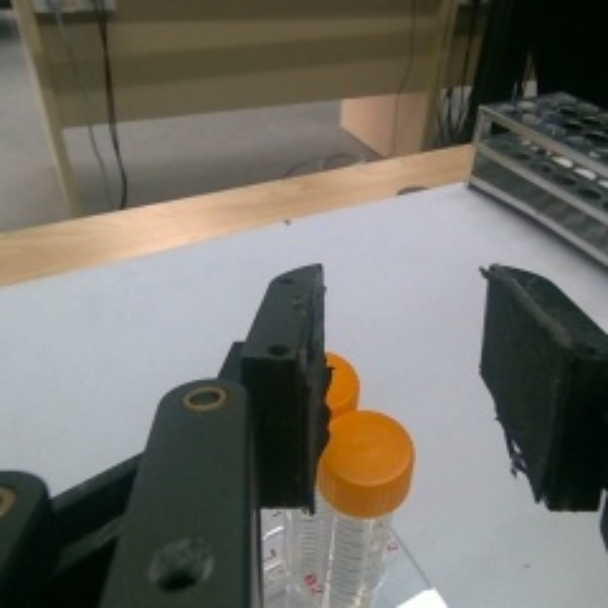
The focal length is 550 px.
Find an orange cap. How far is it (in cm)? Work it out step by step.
Pixel: (366, 462)
Edges: (356, 516), (376, 414)
Span in pixels = sqrt((376 - 356)^2 + (516 - 414)^2) = 104 px
True span: about 2.2 cm
Distance = focal length * true span / span in pixels = 550 * 2.2 / 104 = 11.6 cm
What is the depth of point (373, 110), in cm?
213.0
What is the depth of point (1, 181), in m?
1.789
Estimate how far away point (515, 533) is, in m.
0.235
